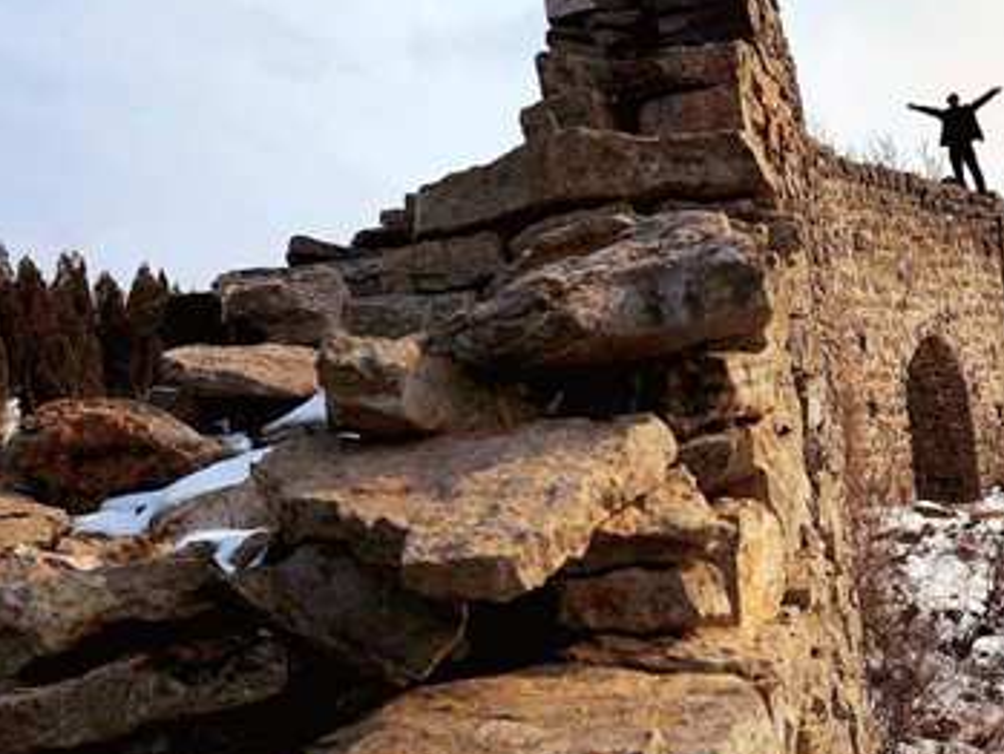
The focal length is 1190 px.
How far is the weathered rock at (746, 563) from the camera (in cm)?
284.2
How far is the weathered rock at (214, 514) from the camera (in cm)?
362.5
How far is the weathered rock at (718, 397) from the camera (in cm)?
299.6
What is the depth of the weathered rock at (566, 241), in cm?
348.2
